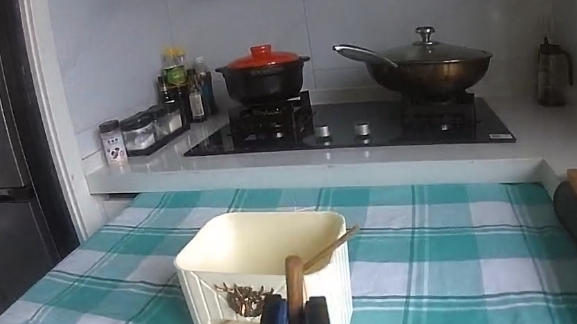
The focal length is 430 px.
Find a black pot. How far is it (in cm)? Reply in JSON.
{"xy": [266, 75], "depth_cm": 103.3}
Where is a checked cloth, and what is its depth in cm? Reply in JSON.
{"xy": [478, 307], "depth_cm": 46.4}
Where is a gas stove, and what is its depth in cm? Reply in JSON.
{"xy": [289, 125], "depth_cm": 106.3}
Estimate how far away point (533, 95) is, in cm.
115.1
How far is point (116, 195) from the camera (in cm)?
101.2
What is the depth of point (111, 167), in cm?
101.9
